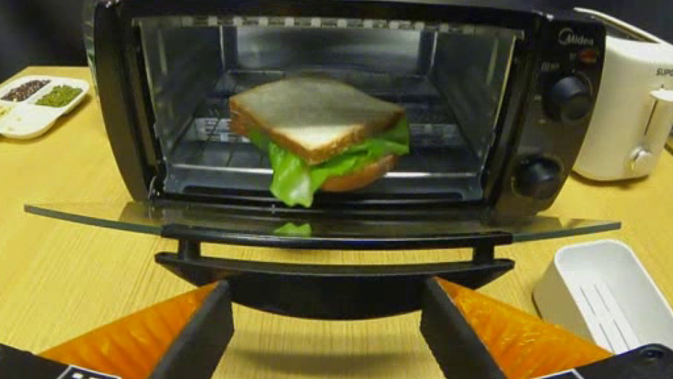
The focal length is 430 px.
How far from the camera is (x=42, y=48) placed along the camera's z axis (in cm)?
57.4

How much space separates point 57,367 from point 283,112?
0.24m

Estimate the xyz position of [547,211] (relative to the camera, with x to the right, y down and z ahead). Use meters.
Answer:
(0.181, 0.028, 0.333)

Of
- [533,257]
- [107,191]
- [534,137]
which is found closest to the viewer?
[534,137]

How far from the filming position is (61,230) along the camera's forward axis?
29.3 cm

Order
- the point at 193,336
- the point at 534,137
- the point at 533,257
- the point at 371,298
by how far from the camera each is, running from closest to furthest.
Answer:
the point at 193,336
the point at 371,298
the point at 534,137
the point at 533,257

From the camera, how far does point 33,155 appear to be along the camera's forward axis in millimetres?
363

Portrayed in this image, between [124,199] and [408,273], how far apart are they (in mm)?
278

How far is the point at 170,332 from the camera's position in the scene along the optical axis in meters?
0.11

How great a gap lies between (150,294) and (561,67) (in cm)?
31.2

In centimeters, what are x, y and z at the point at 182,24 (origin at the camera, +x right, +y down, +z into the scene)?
(-9.0, -10.4, 21.2)

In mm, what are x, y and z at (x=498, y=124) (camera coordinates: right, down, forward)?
(108, -46, 262)

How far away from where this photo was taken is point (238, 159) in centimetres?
31.2

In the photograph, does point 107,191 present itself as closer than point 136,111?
No

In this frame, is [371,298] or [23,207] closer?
[371,298]

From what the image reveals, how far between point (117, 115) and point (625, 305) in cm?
37.5

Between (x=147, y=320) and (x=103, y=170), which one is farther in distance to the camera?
(x=103, y=170)

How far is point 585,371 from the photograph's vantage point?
78 mm

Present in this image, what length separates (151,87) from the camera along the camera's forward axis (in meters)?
0.26

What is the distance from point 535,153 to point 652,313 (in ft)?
0.50

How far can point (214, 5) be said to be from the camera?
201 millimetres

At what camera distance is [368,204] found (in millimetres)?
293

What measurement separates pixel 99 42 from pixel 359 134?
0.18m
